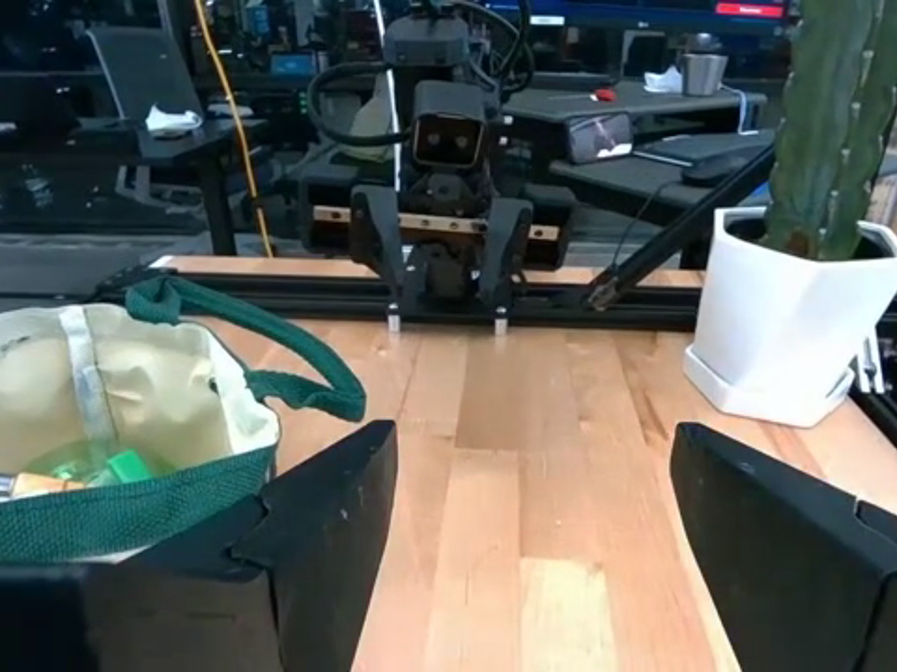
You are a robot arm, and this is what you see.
Tell me which way, left or right, the TCP should go for the bag at (99, 374).

left

how far till the fingertips are even with the bag at (99, 374)
(in cm)

16.3 cm

What is the remaining forward travel for the fingers to reach the pot at (793, 308)? (in cm)

31.8 cm

